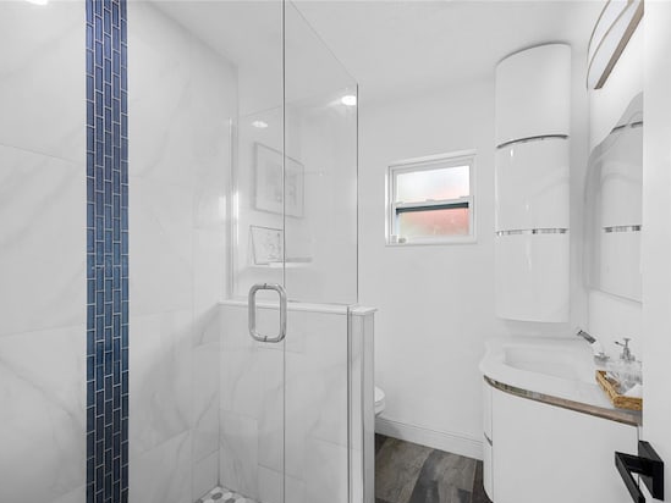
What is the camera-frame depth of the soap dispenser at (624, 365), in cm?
130.0
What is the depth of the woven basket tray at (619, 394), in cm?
118.2
